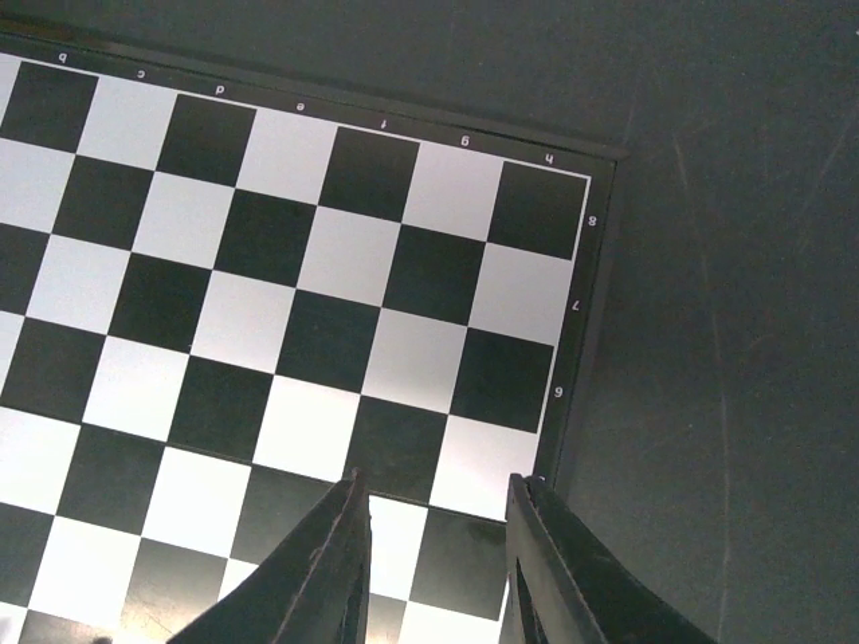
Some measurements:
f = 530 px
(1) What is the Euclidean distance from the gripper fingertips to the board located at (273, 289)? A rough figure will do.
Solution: ~118 mm
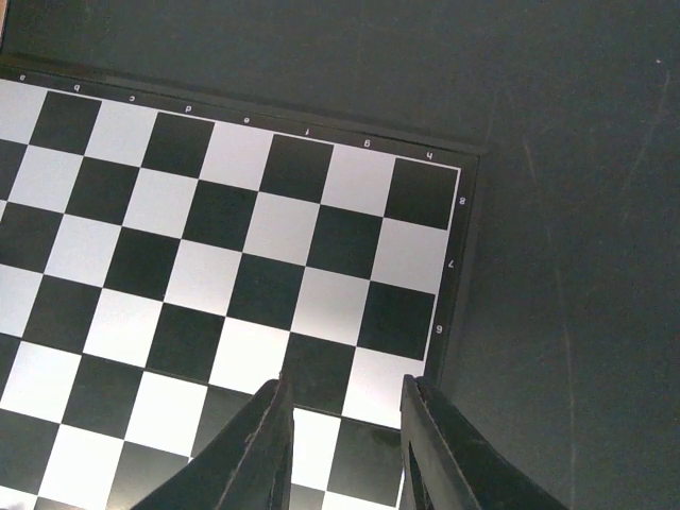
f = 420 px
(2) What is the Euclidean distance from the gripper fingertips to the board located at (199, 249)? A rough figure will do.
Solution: ~132 mm
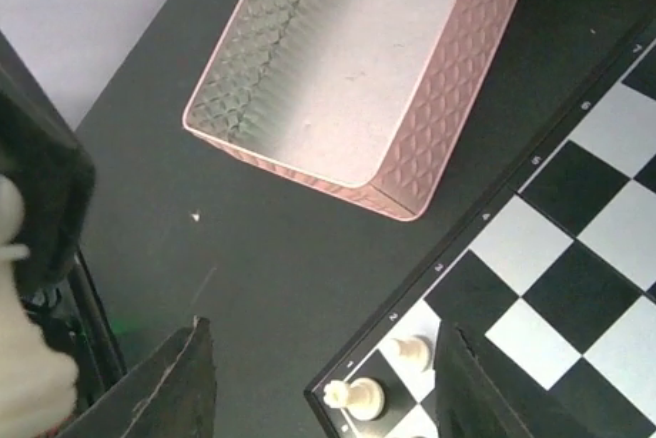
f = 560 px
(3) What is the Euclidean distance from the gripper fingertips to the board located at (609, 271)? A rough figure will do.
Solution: ~162 mm
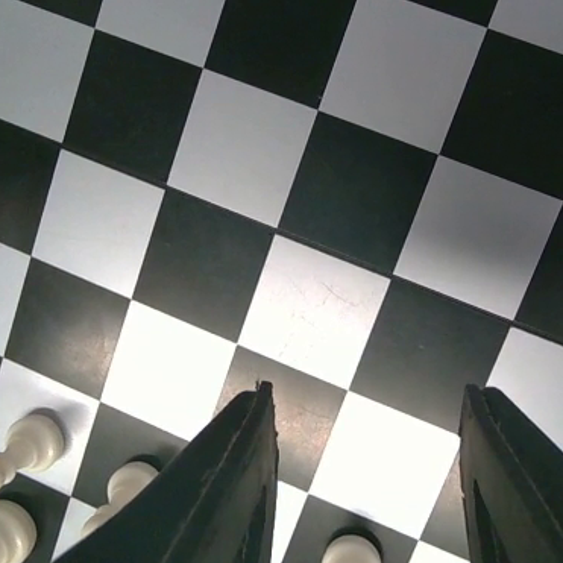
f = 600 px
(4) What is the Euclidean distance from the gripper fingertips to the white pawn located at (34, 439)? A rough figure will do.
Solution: ~114 mm
